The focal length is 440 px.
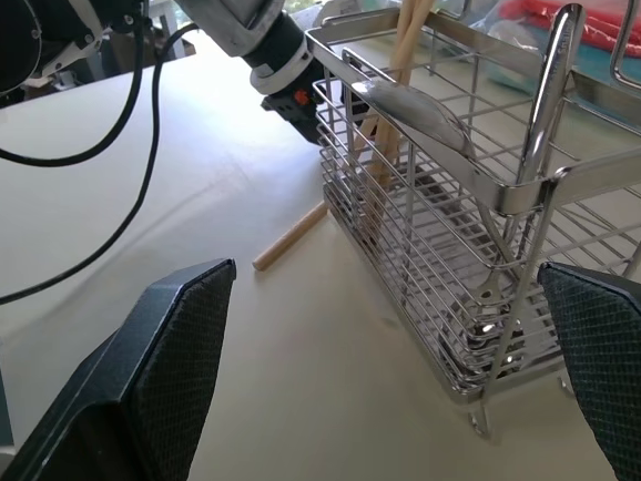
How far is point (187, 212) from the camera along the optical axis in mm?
392

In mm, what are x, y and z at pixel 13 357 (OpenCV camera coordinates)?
(-202, 77, 285)

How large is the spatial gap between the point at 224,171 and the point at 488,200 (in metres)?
0.343

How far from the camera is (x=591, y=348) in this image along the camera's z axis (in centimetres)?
8.0

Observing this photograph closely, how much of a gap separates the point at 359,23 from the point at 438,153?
162 mm

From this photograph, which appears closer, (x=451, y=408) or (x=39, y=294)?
(x=451, y=408)

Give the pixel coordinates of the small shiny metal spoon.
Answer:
(548, 85)

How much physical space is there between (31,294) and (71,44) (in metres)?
0.185

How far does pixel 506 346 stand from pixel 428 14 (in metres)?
0.216

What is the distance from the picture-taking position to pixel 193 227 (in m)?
0.374

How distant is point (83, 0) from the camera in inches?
9.78

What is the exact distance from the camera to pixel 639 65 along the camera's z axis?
15.78 inches

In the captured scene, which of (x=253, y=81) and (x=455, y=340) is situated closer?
(x=455, y=340)

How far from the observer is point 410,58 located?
291 mm

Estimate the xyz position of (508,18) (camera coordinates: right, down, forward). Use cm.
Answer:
(21.0, -24.9, 48.9)

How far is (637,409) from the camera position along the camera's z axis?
6.8 cm

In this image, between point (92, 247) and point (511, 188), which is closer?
point (511, 188)

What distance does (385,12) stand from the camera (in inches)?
11.17
